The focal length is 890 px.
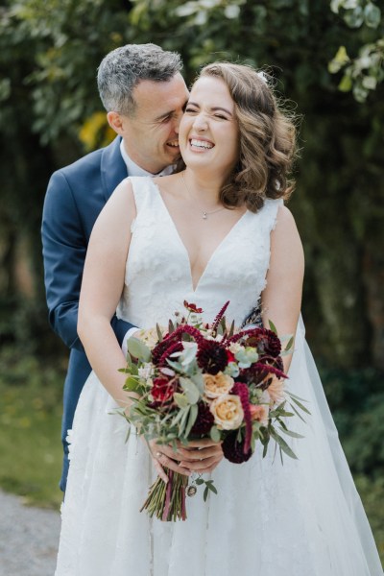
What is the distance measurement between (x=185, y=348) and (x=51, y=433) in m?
5.75

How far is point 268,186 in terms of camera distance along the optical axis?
312 cm

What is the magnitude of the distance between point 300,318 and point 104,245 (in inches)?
30.9

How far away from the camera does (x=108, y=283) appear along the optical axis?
9.57 feet

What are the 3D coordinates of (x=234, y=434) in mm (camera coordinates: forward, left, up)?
(2609, -125, -430)

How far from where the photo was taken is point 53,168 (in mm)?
10359

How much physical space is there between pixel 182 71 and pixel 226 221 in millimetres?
2729

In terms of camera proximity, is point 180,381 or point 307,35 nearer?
point 180,381

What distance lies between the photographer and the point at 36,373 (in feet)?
32.9

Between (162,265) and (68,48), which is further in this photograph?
(68,48)

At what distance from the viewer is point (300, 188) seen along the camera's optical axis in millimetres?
7215

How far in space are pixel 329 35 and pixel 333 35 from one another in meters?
0.02

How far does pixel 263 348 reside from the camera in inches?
104

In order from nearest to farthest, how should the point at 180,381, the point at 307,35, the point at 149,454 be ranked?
the point at 180,381
the point at 149,454
the point at 307,35

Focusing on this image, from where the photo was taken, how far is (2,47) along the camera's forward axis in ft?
22.2

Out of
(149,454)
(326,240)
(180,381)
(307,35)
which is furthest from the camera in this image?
(326,240)

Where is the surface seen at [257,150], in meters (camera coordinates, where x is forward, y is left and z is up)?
(2.96, -0.22, 0.46)

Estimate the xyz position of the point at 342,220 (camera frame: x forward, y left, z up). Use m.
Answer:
(7.27, -1.23, 0.55)

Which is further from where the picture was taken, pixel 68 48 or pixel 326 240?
pixel 326 240

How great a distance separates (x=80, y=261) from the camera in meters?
3.28

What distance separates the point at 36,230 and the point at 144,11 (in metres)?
5.89

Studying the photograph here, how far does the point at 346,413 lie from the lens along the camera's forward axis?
6.74 meters

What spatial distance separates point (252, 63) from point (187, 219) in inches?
53.0
